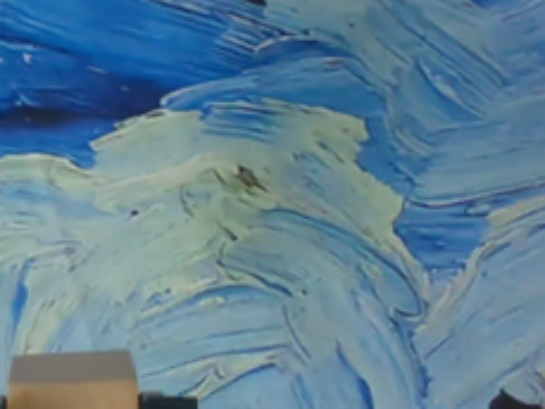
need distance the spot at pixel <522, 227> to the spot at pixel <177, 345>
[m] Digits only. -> 0.118
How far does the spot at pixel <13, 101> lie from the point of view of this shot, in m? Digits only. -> 0.330
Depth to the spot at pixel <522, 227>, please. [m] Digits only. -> 0.369
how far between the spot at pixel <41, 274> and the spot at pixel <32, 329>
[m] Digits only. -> 0.018
